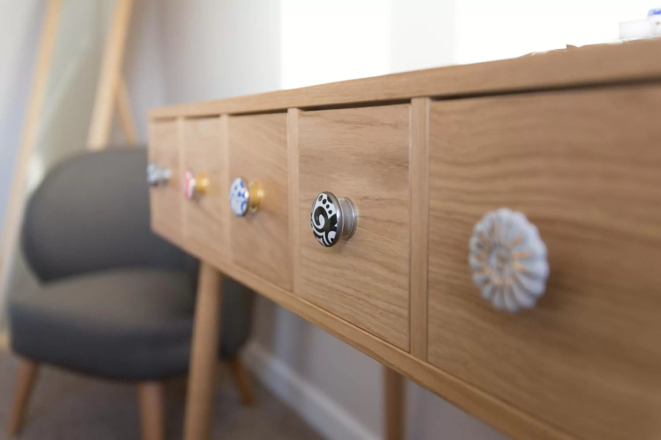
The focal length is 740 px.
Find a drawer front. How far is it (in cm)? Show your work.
Position in the image: (379, 207)
Edges: (351, 108), (369, 332)
Size in pixels = √((369 − 351)² + (332 − 108)²) = 225 px
Physical size ≈ 16.3 cm
Depth = focal length × physical size / size in pixels = 740 × 16.3 / 225 = 53.6 cm
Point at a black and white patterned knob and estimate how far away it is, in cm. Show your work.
Position in the image: (332, 218)
Edges: (332, 193), (332, 245)
Size in pixels = 245 − 193 = 52 px
Physical size ≈ 3.8 cm
Depth = focal length × physical size / size in pixels = 740 × 3.8 / 52 = 54.1 cm
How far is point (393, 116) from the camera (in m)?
0.497
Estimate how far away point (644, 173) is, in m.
0.378
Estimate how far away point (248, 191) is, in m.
0.673
